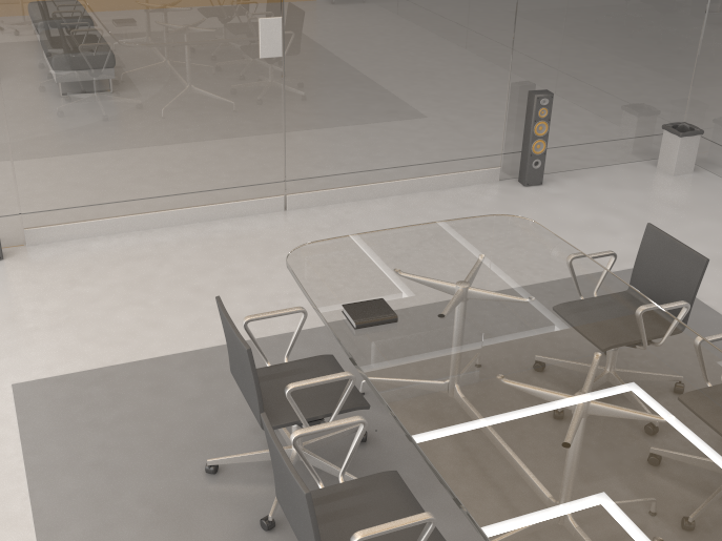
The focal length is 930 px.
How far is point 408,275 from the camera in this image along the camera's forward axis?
4.08m

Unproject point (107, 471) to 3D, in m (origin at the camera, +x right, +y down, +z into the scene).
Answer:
(-1.08, 0.85, 3.96)

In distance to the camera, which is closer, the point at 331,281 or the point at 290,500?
the point at 290,500

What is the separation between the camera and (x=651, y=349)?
359cm

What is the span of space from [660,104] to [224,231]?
3.66 metres

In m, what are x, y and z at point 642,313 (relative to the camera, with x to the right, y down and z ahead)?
(1.17, 0.18, 3.84)

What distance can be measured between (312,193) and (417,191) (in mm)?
824

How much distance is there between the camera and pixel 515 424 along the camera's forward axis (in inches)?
123

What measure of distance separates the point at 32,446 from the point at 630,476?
258 centimetres

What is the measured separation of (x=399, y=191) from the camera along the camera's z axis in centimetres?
678

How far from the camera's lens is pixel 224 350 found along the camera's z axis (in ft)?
15.9

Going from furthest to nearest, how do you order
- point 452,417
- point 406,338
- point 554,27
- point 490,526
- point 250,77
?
1. point 554,27
2. point 250,77
3. point 406,338
4. point 452,417
5. point 490,526

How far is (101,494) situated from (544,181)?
14.5ft

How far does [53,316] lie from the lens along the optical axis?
5.11 m

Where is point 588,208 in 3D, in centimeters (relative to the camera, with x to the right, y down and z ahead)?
(163, -44, 667)

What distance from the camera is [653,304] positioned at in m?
3.91

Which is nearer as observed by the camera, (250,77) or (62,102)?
(62,102)

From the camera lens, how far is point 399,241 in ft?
14.4

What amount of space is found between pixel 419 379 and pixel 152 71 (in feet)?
10.5

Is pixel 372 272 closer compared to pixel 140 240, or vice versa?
pixel 372 272

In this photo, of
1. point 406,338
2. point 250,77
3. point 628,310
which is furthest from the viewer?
point 250,77

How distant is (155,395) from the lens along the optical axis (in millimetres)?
4466

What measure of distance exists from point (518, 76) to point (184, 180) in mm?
2524
